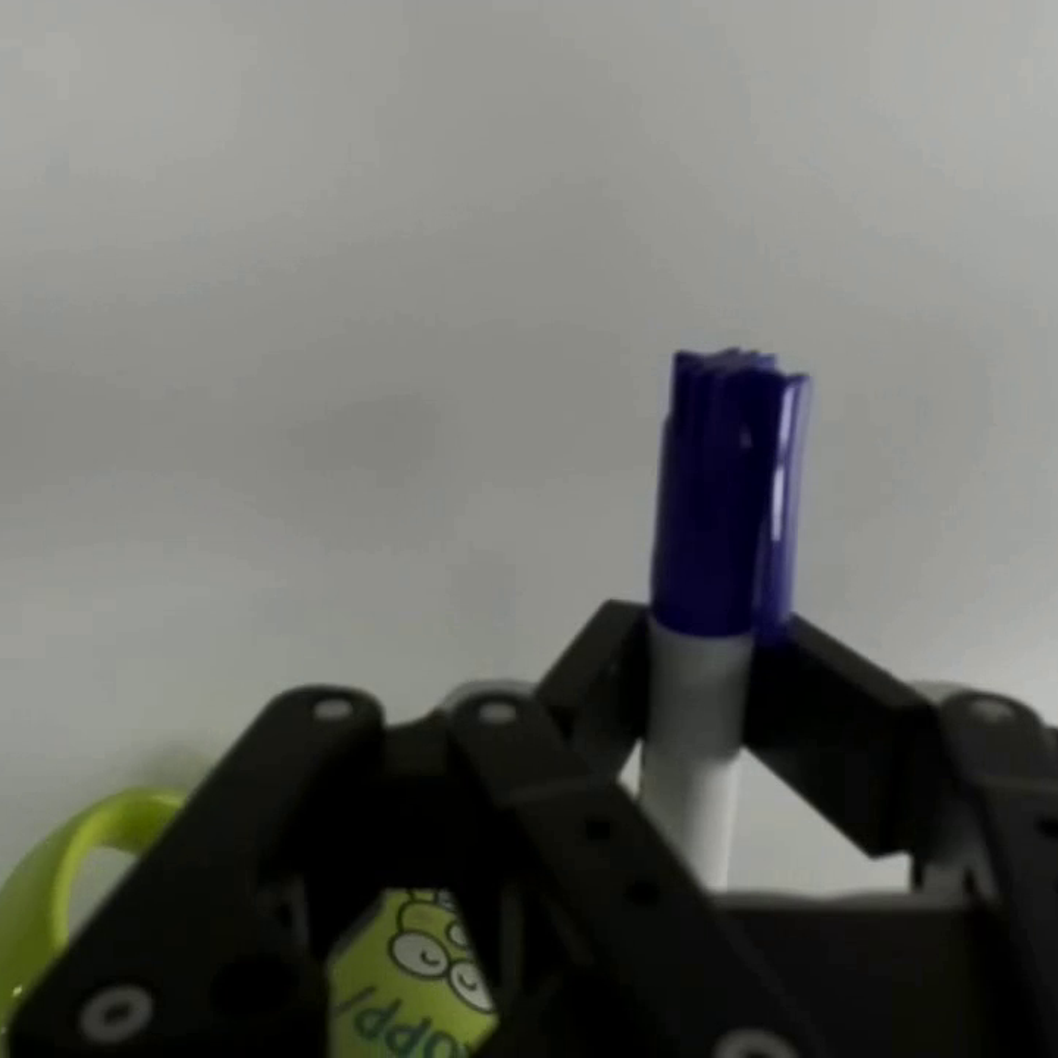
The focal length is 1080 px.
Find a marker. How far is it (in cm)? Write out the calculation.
Pixel: (736, 401)
Edge pixels: (652, 612), (783, 623)
Span in the image = sqrt((783 - 652)^2 + (623 - 612)^2) = 131 px
Real span ≈ 1.8 cm
Depth = focal length * real span / span in the image = 1080 * 1.8 / 131 = 14.8 cm
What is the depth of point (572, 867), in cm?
9.4
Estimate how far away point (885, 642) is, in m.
0.24
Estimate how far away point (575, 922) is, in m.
0.09
